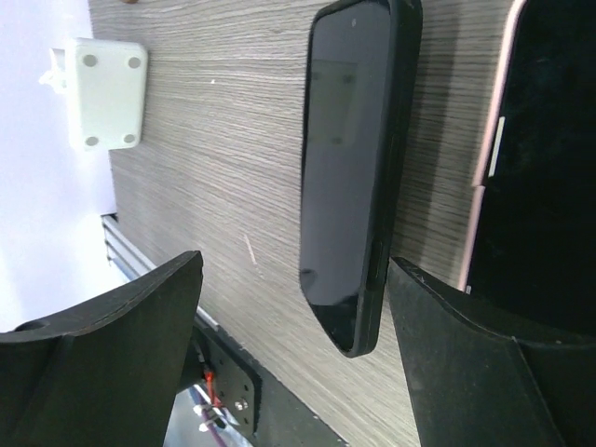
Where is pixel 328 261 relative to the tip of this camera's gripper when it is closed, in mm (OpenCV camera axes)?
(17, 1, 29)

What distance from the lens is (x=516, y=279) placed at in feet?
0.421

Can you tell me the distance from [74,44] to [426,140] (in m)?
0.288

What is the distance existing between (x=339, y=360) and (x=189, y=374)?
180 millimetres

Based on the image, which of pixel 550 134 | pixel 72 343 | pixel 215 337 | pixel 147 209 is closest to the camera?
pixel 72 343

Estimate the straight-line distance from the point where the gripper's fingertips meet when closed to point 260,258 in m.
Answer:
0.120

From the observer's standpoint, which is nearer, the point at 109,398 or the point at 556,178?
the point at 109,398

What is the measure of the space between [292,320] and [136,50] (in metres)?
0.266

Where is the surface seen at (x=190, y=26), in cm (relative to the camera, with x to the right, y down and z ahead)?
(-8.0, -14.5, 26.7)

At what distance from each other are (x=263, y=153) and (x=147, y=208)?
0.784 ft

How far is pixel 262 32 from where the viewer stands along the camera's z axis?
0.211m

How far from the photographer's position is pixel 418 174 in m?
0.158

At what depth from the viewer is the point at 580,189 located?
109mm

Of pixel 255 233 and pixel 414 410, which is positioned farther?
pixel 255 233

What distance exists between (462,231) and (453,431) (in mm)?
83

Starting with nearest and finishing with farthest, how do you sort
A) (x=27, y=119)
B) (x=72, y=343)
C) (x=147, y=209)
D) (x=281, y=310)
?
(x=72, y=343) → (x=281, y=310) → (x=147, y=209) → (x=27, y=119)

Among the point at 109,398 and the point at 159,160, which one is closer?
the point at 109,398

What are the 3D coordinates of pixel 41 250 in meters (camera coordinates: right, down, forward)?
(-0.378, 0.039, 0.528)

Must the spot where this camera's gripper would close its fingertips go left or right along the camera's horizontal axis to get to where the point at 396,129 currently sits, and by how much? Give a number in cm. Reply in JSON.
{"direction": "right", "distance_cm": 3.8}

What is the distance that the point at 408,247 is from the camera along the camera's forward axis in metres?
0.170

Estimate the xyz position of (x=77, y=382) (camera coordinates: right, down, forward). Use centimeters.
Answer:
(-4.2, 3.0, 6.8)

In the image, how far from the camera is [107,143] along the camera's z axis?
36.0 cm

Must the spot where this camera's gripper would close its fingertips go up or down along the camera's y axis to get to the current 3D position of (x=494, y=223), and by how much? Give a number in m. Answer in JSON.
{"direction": "up", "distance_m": 0.018}

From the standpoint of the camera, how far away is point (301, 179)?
0.195m

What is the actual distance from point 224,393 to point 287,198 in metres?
0.226

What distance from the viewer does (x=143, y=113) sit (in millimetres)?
364

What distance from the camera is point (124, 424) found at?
8.7 cm
